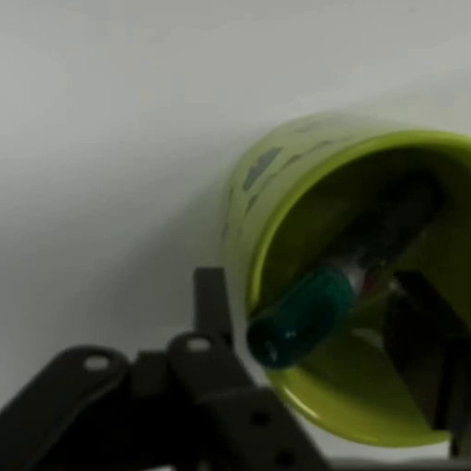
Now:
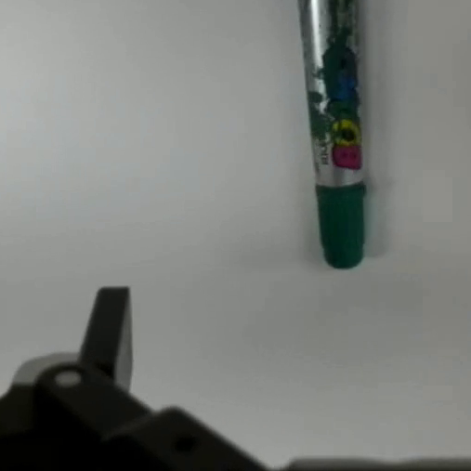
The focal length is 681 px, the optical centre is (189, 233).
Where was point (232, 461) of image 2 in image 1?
on the gripper
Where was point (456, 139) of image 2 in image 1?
hidden
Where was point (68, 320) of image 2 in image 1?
out of view
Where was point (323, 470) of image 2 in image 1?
on the gripper
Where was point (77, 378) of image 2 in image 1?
on the gripper
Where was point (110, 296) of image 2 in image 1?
on the gripper
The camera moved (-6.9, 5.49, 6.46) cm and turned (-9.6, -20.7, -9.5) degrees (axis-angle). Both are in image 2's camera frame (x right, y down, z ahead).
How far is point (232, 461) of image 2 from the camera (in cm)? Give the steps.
In image 1: it moves with the camera, so can't triangulate
Estimated depth ≈ 8.8 cm
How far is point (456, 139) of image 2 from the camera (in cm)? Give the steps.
In image 1: hidden, so can't triangulate
Estimated depth ≈ 23.6 cm
